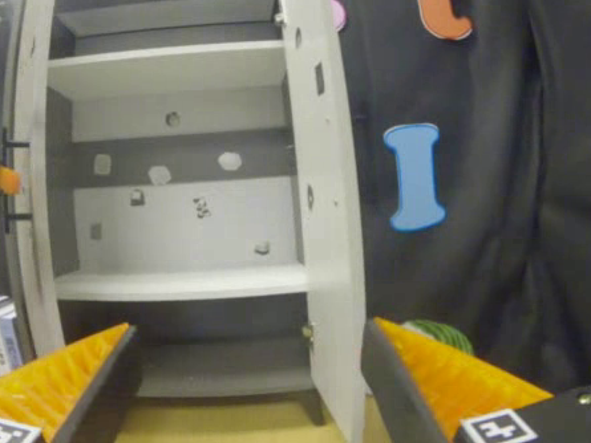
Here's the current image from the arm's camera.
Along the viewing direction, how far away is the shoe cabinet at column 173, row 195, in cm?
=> Its depth is about 97.8 centimeters.
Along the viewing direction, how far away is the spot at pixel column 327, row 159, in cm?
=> Its depth is about 50.7 centimeters.
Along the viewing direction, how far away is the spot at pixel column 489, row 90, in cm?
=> Its depth is about 109.4 centimeters.
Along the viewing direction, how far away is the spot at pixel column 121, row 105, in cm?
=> Its depth is about 93.8 centimeters.
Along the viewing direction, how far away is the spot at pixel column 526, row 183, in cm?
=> Its depth is about 112.2 centimeters.
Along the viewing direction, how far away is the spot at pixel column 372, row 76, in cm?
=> Its depth is about 109.9 centimeters.
